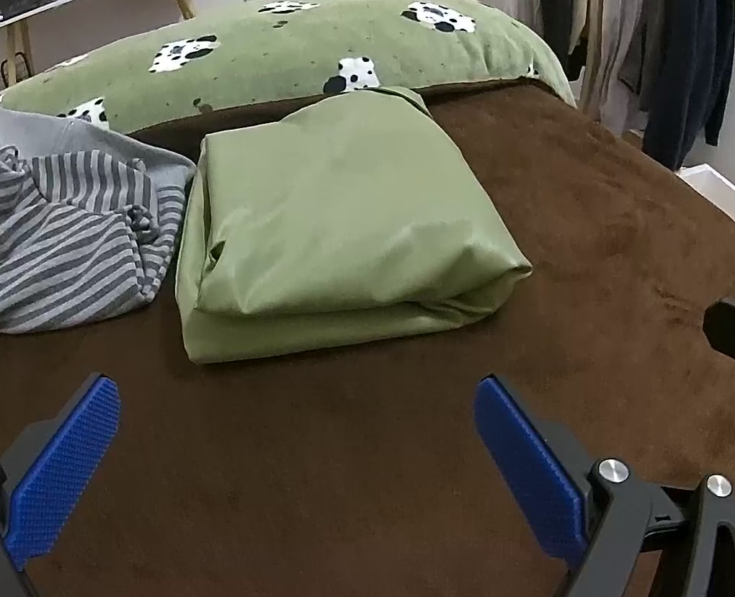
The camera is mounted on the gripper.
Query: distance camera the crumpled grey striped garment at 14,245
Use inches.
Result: Roughly 13.6 inches
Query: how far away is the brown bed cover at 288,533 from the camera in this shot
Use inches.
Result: Roughly 9.5 inches
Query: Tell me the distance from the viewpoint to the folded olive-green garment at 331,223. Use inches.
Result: Roughly 13.4 inches
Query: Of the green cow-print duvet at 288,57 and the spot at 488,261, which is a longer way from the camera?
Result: The green cow-print duvet at 288,57
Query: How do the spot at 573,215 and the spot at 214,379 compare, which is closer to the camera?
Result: The spot at 214,379
